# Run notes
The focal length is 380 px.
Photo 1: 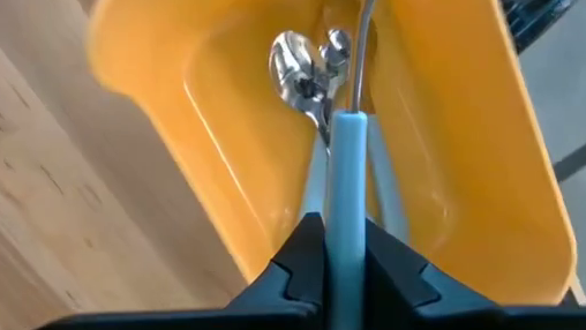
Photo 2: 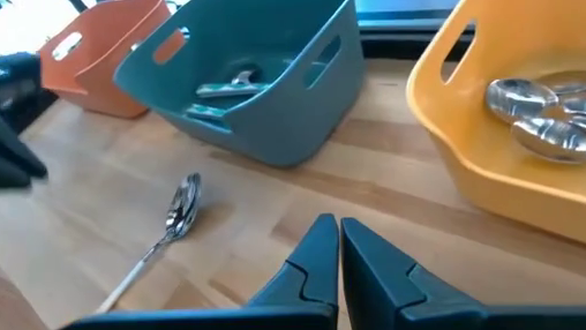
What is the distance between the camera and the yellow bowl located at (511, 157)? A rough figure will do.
That's 21 cm.

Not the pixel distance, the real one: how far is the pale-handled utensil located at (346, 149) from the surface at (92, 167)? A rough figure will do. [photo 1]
About 17 cm apart.

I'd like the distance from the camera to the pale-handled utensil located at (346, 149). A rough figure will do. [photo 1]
8 cm.

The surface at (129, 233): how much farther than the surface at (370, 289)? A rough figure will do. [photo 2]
by 25 cm

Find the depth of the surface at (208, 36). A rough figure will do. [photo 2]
I'd say 40 cm.

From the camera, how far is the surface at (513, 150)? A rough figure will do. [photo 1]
It's roughly 17 cm from the lens.

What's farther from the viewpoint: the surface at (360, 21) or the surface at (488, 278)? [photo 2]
The surface at (360, 21) is further.

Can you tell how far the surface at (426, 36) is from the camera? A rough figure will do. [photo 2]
Roughly 29 cm.

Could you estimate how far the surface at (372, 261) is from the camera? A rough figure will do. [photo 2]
It's roughly 7 cm from the lens.

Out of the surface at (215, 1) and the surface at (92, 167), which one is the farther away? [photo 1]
The surface at (92, 167) is the farther one.

